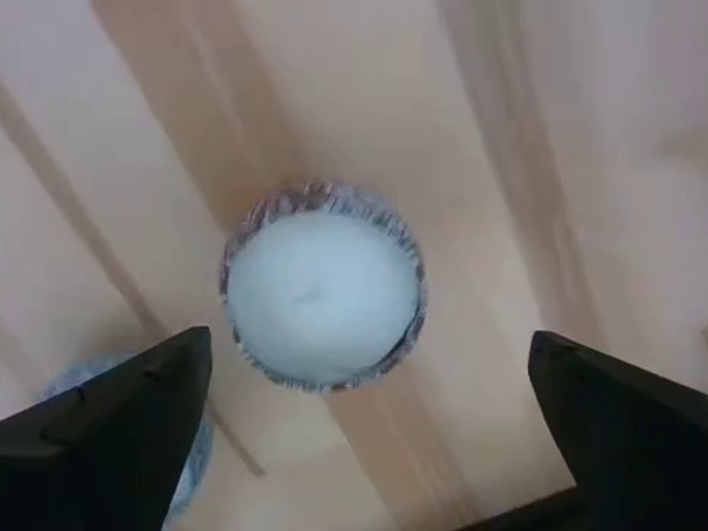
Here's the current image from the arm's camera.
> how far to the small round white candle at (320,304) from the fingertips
1.1 inches
